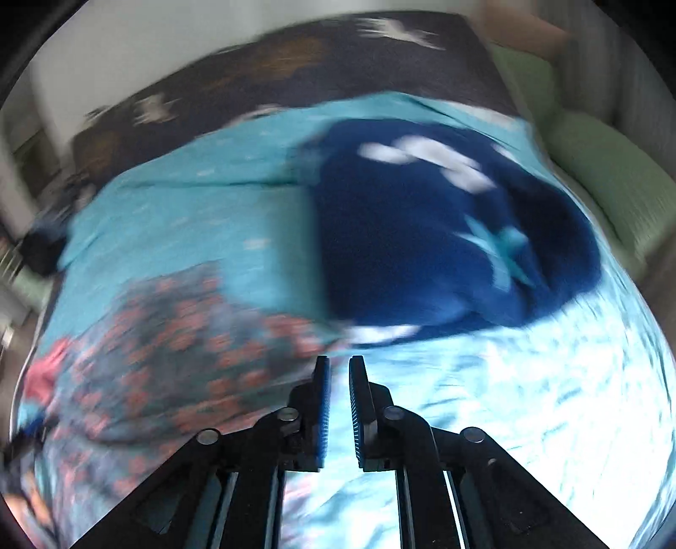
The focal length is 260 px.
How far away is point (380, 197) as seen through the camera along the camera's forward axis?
0.481 ft

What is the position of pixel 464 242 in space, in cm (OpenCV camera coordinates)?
(6.3, -2.8, 12.2)

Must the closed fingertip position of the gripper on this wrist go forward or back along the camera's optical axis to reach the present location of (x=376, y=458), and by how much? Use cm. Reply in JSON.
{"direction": "back", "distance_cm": 6.1}

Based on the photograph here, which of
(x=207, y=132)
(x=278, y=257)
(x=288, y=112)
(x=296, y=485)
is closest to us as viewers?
(x=296, y=485)

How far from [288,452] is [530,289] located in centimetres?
14.3

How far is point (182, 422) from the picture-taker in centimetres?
16.0

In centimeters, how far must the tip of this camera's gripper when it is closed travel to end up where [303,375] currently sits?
5.5

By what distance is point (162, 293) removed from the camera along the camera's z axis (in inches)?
9.93

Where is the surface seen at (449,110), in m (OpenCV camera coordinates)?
(0.266, -0.455, 0.474)

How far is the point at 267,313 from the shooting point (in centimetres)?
21.0

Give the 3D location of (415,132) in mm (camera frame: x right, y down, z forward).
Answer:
(64, -141, 185)

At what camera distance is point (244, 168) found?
50.1cm

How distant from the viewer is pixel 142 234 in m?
0.53

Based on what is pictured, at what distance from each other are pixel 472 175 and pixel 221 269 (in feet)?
0.83

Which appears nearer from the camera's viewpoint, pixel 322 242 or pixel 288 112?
pixel 322 242

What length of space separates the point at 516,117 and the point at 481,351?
28.46 inches

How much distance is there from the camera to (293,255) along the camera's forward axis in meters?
0.25

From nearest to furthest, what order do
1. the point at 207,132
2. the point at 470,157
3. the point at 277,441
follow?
the point at 277,441
the point at 470,157
the point at 207,132

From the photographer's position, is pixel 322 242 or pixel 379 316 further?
pixel 322 242

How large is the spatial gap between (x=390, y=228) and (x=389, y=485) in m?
0.15

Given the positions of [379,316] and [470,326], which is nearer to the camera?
[379,316]

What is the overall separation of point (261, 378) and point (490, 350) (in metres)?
0.17

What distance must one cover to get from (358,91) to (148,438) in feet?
2.64

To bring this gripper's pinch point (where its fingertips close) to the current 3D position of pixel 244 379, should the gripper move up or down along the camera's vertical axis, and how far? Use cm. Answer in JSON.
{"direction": "down", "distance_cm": 2.5}

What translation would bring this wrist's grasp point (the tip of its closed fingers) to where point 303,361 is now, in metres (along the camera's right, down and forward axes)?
(-0.027, 0.009, 0.052)

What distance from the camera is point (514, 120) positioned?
45.0cm

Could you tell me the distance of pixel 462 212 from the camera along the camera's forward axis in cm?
13.1
